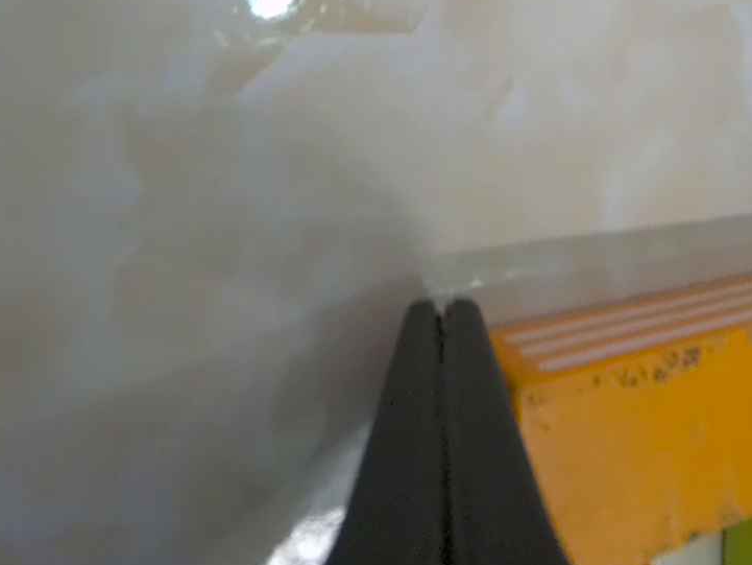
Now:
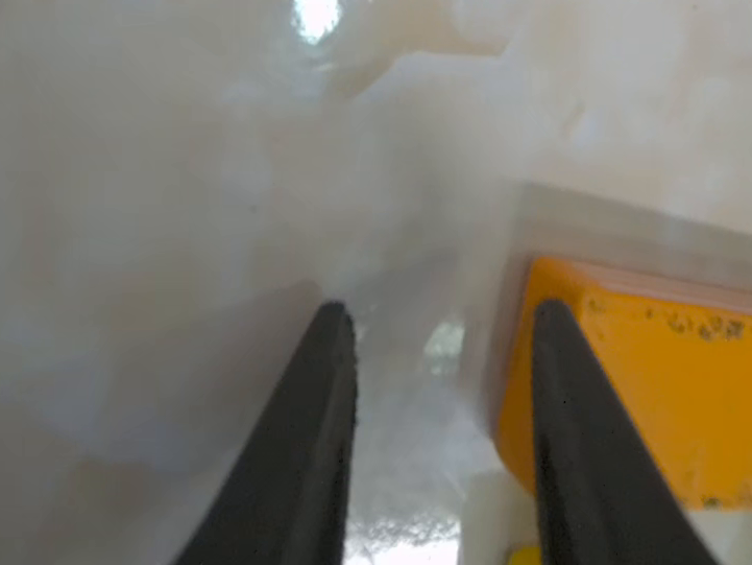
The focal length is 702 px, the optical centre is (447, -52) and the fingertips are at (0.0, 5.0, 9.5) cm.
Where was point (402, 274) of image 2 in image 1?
[307, 288]
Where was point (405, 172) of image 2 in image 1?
[305, 171]
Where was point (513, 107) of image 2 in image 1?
[430, 88]
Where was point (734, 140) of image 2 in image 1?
[677, 107]
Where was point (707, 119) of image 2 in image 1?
[648, 87]
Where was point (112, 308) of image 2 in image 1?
out of view
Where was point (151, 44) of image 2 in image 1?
out of view
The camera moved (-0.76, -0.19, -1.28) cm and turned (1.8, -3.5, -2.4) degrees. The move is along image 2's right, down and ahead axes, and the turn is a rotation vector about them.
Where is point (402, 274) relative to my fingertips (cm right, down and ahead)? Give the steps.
Match in image 1: (307, 288)
Lens distortion: small
Corrected for the turn = (307, 288) rotated by (-1.8, 3.5, 2.4) degrees = (335, 306)
Shift in x = 335 − 402 = -67 px
Pixels from centre = 335 − 447 = -112 px
Depth = (focal length × move right − pixels from centre × move ahead) / shift = (702 × (-0.76) − (-112) × (-1.28)) / (-67) = (-533.52 − 143.36) / (-67) = -676.88 / (-67) = 10.1 cm
Right of the camera ≈ -0.6 cm
Down from the camera ≈ 4.4 cm
From the fingertips = (right, down, depth) − fingertips = (-0.6, 4.4, 10.1) − (0.0, 5.0, 9.5) = (-0.6, -0.6, 0.6) cm
If I closed now, would that point be between the fingertips? maybe
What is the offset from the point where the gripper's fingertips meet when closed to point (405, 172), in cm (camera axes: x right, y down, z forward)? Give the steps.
Match in image 1: (305, 171)
Lens distortion: small
Corrected for the turn = (305, 171) rotated by (-1.8, 3.5, 2.4) degrees = (338, 188)
Shift in x = 338 − 405 = -67 px
Pixels from centre = 338 − 447 = -109 px
Depth = (focal length × move right − pixels from centre × move ahead) / shift = (702 × (-0.76) − (-109) × (-1.28)) / (-67) = (-533.52 − 139.52) / (-67) = -673.04 / (-67) = 10.0 cm
Right of the camera ≈ -0.6 cm
Down from the camera ≈ 3.0 cm
From the fingertips = (right, down, depth) − fingertips = (-0.6, 3.0, 10.0) − (0.0, 5.0, 9.5) = (-0.6, -2.0, 0.5) cm
If I closed now, would that point be between the fingertips? maybe
